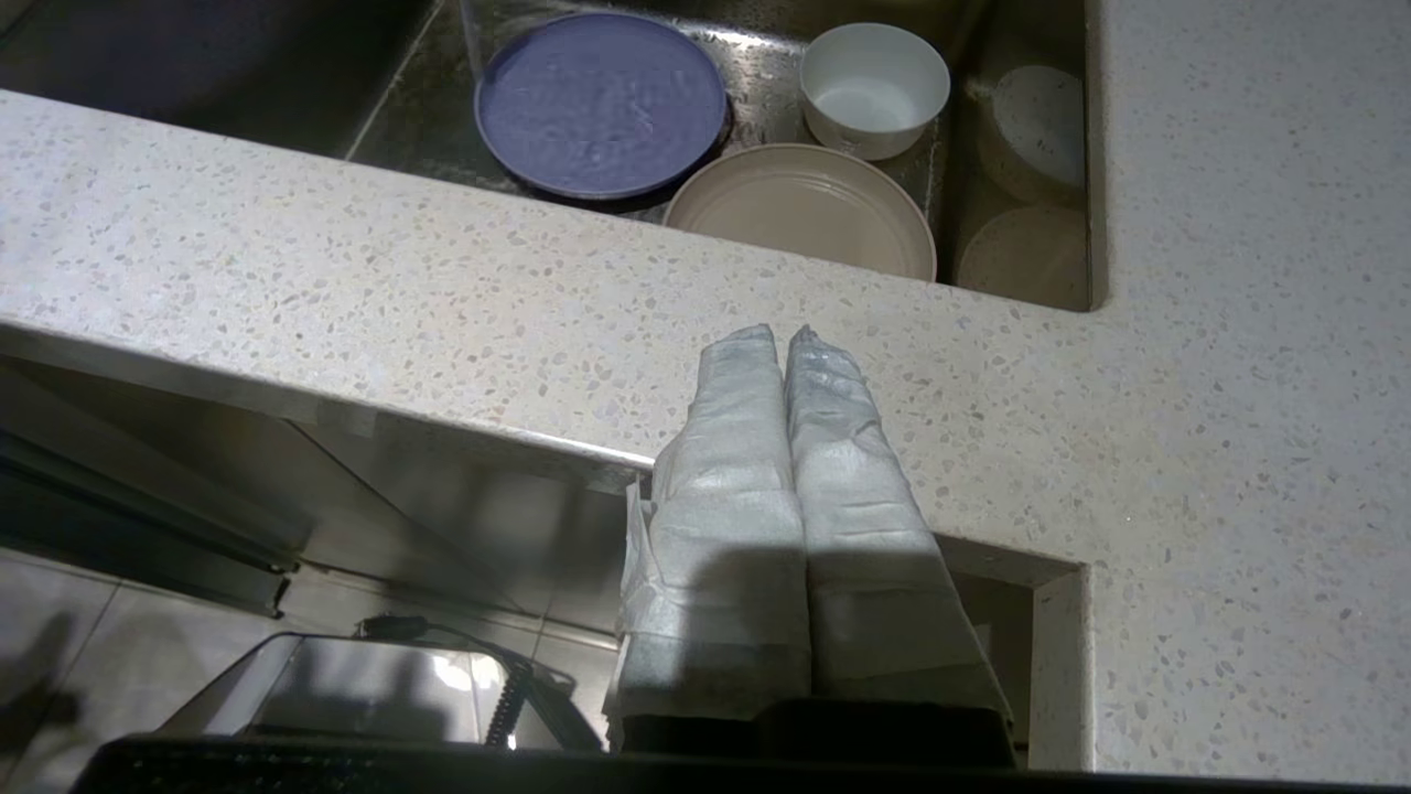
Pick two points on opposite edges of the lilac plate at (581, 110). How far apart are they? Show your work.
Physical size: about 20.2 cm
Edge pixels: (479, 134), (722, 79)
Size in pixels = sqrt((722 - 479)^2 + (134 - 79)^2) = 249 px
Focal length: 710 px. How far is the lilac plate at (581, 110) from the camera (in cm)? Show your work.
Distance = focal length * physical size / size in pixels = 710 * 20.2 / 249 = 57.6 cm
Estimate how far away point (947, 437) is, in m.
0.238
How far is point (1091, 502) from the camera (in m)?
0.230
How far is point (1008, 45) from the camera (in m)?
0.506
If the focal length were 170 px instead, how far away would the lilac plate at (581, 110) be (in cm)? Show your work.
Distance = focal length * physical size / size in pixels = 170 * 20.2 / 249 = 13.8 cm
